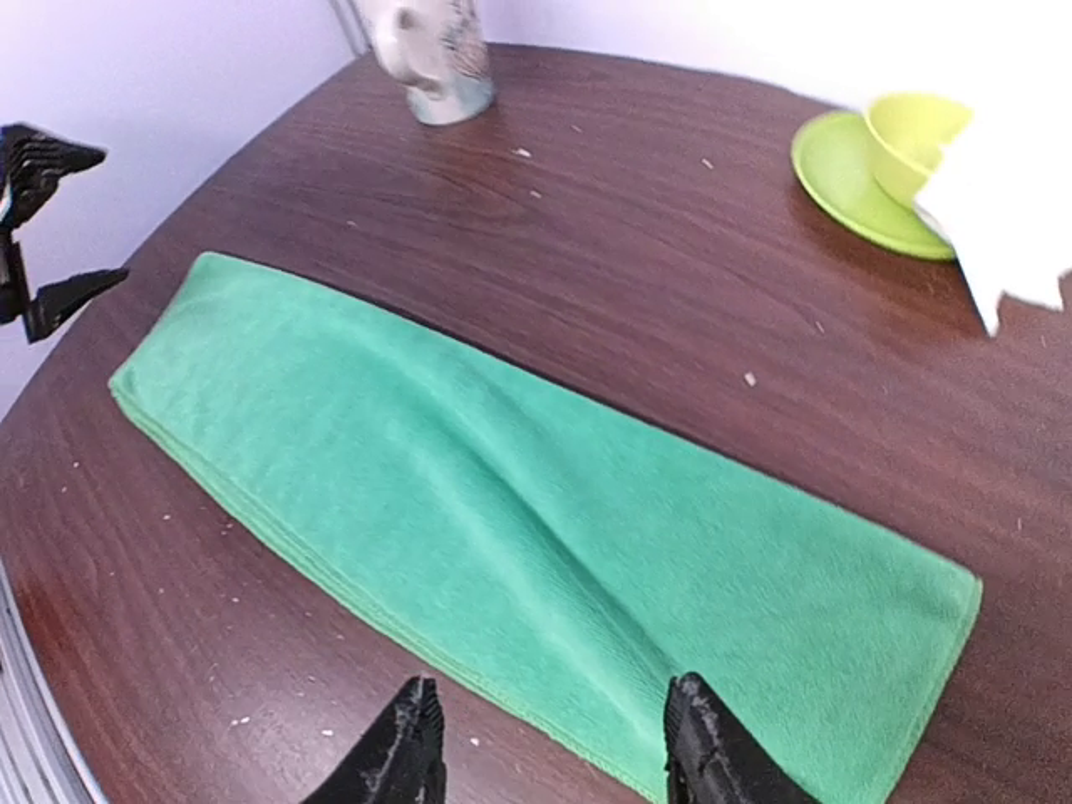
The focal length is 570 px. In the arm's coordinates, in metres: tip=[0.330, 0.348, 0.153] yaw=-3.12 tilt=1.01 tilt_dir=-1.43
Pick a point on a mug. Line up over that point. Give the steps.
Mug: pixel (429, 46)
Going straight down, the gripper lands at: (616, 718)
Offset right in the picture: about -0.096 m
Offset up in the picture: about 0.433 m
Picture right, in the arm's axes = (cos(yaw), sin(yaw)) = (cos(-3.12), sin(-3.12)) = (-1.000, -0.022)
Picture up, in the arm's axes = (-sin(yaw), cos(yaw)) = (0.022, -1.000)
Move = offset right * picture right + offset up * picture up = -0.096 * (-1.000, -0.022) + 0.433 * (0.022, -1.000) = (0.106, -0.431) m
New position = tip + move = (0.330, 0.348) + (0.106, -0.431) = (0.436, -0.083) m
Distance to move = sqrt(0.106^2 + (-0.431)^2) = 0.444 m
Lined up before moving (within 0.02 m)? 0.444 >= 0.02, so no
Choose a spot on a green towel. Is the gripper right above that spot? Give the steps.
Green towel: pixel (548, 545)
Going straight down, the gripper lands at: (616, 718)
Offset right in the picture: about -0.025 m
Offset up in the picture: about 0.078 m
Picture right, in the arm's axes = (cos(yaw), sin(yaw)) = (cos(-3.12), sin(-3.12)) = (-1.000, -0.022)
Picture up, in the arm's axes = (-sin(yaw), cos(yaw)) = (0.022, -1.000)
Move = offset right * picture right + offset up * picture up = -0.025 * (-1.000, -0.022) + 0.078 * (0.022, -1.000) = (0.027, -0.077) m
New position = tip + move = (0.330, 0.348) + (0.027, -0.077) = (0.357, 0.271) m
Distance to move = sqrt(0.027^2 + (-0.077)^2) = 0.082 m
Lined up (within 0.02 m)? 0.082 >= 0.02, so no
